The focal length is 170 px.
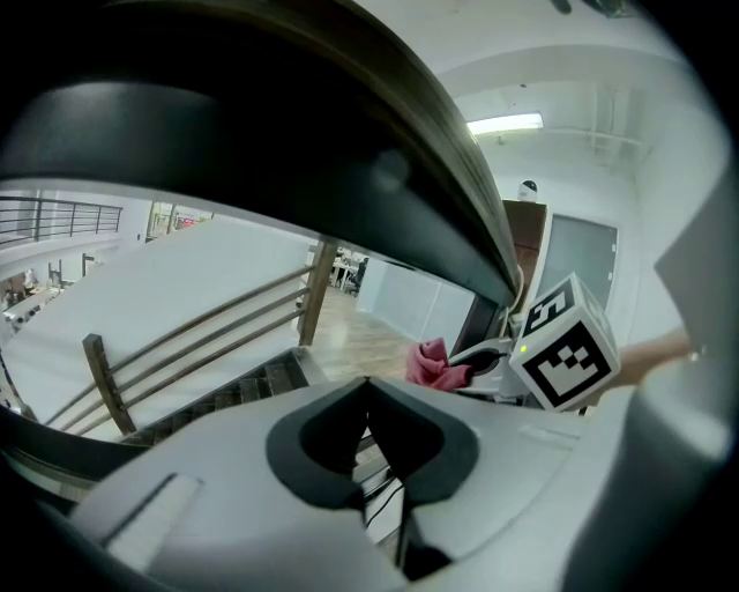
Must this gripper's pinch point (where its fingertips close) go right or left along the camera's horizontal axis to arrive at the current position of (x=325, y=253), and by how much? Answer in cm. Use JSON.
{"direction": "left", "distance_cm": 33.9}

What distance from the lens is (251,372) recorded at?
1.231 metres

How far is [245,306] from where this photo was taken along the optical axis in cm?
119.3

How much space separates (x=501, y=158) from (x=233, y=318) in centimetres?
371.7

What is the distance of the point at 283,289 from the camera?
4.434ft

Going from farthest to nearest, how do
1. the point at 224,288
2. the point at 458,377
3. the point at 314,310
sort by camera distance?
the point at 314,310
the point at 224,288
the point at 458,377

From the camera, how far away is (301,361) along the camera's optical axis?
126.0 cm

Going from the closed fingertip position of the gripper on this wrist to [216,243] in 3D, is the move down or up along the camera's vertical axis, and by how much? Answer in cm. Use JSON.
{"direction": "up", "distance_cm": 41.9}

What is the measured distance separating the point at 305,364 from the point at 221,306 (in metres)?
0.775

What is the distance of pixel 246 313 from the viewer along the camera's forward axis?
120.8 cm

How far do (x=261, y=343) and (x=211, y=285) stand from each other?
0.615 metres

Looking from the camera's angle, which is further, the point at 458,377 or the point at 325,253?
the point at 325,253

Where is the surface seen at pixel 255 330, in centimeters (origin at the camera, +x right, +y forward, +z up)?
(-89.4, 127.4, -29.0)

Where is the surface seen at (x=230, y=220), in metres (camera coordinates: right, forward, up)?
(-0.966, 1.011, 0.531)

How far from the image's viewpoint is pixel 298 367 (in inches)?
47.72

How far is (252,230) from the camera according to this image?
44.24 inches

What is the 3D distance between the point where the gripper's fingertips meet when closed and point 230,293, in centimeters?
144.7

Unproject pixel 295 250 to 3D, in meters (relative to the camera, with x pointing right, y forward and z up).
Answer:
(-0.575, 1.344, 0.360)

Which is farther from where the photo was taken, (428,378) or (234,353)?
(234,353)

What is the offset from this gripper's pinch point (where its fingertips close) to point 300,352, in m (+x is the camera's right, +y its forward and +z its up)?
(-0.554, 1.274, -0.432)

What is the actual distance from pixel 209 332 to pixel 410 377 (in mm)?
1521

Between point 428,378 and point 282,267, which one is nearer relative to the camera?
point 428,378

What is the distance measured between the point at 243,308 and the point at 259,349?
0.388 meters

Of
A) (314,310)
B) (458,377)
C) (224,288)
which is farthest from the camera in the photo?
(314,310)

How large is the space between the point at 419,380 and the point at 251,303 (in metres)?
1.397

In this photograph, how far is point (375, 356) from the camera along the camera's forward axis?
175.9 centimetres

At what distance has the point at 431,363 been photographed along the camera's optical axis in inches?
7.80
